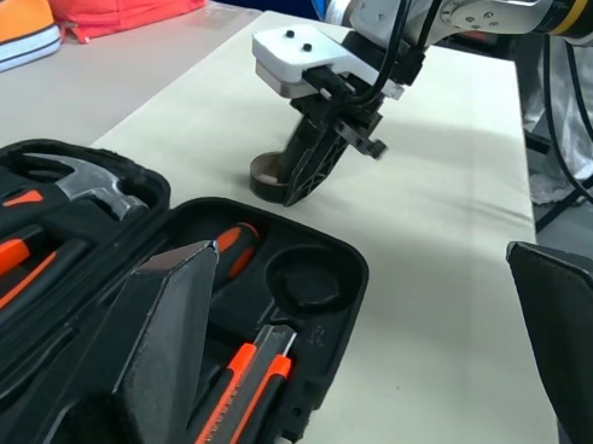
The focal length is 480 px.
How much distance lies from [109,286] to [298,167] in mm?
151

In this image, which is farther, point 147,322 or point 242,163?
point 242,163

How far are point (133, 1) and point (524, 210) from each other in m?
0.529

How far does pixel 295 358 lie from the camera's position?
0.247 meters

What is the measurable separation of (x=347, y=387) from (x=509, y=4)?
23.9cm

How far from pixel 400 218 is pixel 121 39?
44.3cm

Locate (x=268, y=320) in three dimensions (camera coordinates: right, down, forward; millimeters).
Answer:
(-15, 55, 266)

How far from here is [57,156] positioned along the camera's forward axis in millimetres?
357

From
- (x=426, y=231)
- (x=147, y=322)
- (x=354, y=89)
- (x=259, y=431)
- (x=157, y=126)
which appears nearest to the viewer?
(x=147, y=322)

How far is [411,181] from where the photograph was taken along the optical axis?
41.2 cm

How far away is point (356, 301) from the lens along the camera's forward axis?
273mm

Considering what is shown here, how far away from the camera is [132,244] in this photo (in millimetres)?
292

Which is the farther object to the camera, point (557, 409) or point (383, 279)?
point (383, 279)

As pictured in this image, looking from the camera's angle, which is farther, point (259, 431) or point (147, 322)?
point (259, 431)

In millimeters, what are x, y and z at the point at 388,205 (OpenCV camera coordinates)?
(74, -13, 382)

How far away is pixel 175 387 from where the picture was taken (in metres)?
0.077

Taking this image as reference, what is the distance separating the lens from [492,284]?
32.1cm

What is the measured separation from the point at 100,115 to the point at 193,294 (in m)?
0.421

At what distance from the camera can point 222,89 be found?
1.710 ft

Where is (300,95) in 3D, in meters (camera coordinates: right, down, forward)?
(0.003, -0.080, 0.306)

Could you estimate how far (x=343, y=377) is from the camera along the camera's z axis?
0.844 feet

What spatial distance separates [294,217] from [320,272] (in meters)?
0.071

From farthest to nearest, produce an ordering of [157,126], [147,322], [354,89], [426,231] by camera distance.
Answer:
[157,126] > [426,231] > [354,89] > [147,322]
